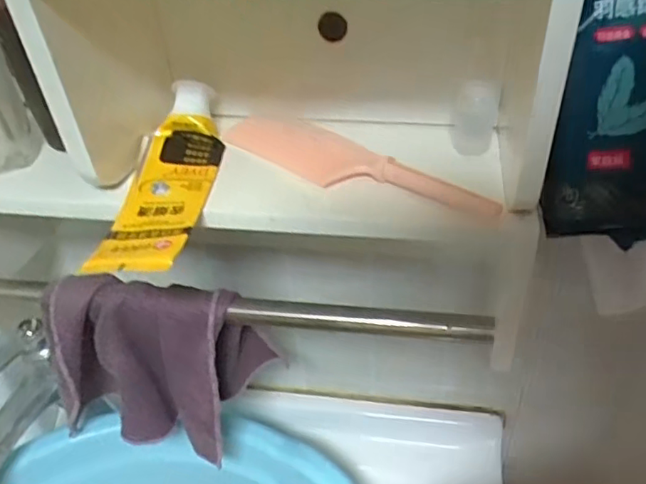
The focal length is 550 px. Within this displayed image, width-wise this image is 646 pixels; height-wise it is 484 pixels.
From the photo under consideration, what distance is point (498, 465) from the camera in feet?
1.80

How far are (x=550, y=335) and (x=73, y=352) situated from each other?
1.300ft

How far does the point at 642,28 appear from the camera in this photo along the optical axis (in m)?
0.24

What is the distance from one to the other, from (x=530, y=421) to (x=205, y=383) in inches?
13.60

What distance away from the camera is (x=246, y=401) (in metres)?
0.60

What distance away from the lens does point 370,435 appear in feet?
1.88

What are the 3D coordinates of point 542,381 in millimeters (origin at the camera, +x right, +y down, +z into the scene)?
(216, 138, 533)

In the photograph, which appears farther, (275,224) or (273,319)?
(273,319)

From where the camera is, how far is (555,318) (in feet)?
1.58

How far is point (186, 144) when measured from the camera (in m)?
0.36

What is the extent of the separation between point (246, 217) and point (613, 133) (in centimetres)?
19.6

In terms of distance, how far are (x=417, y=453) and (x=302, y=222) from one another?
13.99 inches

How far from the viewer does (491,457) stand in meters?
0.55

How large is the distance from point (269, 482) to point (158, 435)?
0.406ft

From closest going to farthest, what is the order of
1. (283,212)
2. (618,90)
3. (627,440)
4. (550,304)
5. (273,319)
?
(618,90) < (283,212) < (273,319) < (550,304) < (627,440)

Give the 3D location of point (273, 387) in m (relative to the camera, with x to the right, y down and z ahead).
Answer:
(-0.053, 0.157, 0.604)

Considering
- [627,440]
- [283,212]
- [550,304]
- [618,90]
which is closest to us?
[618,90]

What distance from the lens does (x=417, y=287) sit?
483mm

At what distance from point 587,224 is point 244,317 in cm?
22.8

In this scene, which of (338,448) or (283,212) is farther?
(338,448)

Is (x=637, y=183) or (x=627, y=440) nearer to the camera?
(x=637, y=183)

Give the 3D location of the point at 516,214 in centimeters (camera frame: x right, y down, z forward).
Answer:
(10.2, -1.4, 28.4)

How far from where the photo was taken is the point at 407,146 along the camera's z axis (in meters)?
0.39
